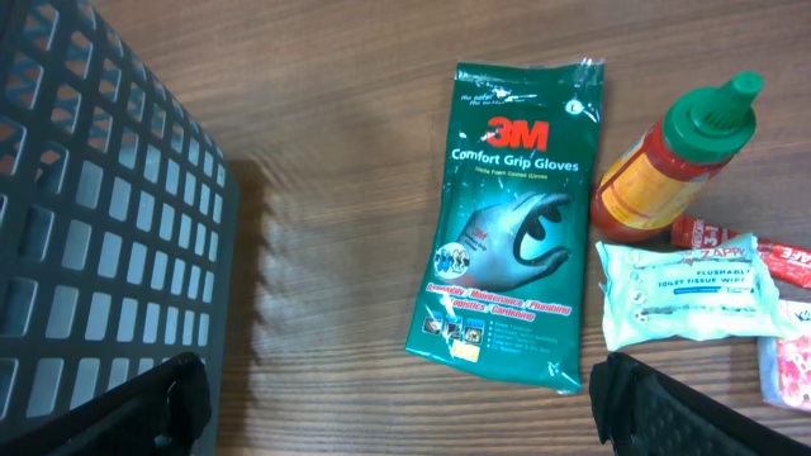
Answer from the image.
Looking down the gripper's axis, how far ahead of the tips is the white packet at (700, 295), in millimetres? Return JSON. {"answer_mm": 174}
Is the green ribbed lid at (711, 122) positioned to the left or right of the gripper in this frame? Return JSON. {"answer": "right"}
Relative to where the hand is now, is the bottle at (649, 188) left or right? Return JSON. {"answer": "right"}
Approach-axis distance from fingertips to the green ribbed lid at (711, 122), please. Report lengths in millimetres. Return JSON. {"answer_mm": 143}
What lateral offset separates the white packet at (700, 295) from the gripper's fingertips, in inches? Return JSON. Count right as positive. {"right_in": 8.4}
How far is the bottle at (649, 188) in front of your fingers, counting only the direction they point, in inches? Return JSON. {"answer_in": 7.0}
